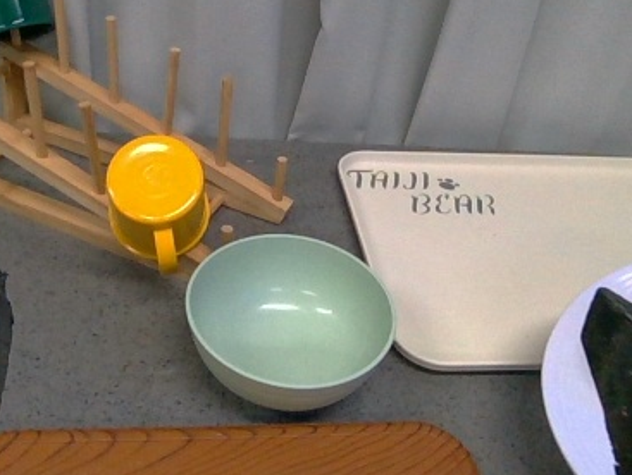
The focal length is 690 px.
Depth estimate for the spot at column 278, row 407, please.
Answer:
428 millimetres, roughly.
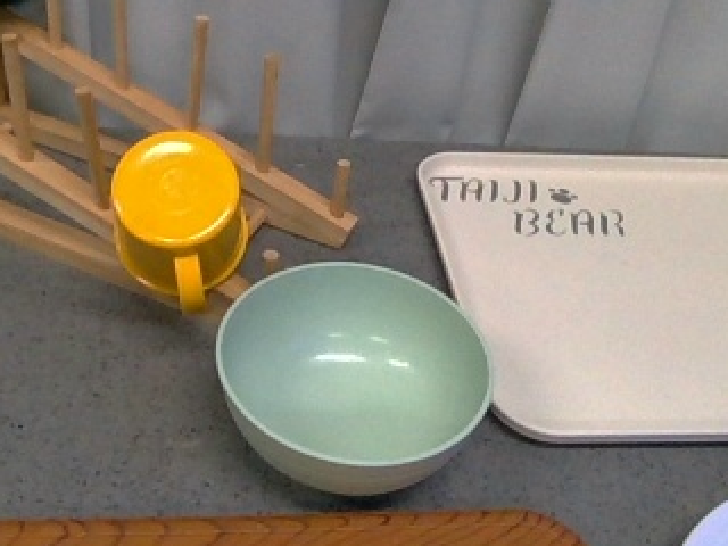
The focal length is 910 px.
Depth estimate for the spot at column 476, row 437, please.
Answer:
506 millimetres, roughly.
